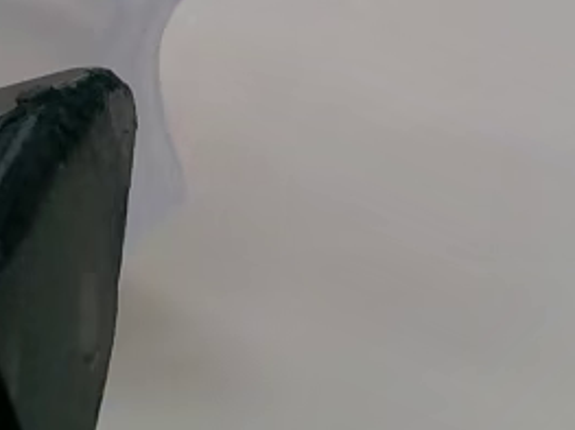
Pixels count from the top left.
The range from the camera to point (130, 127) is 0.10 meters.
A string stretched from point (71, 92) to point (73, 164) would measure 0.01 meters.
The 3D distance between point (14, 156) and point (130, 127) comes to 0.03 meters.
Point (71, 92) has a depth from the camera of 0.08 meters.
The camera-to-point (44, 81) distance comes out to 0.09 meters.
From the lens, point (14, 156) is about 0.07 meters away.
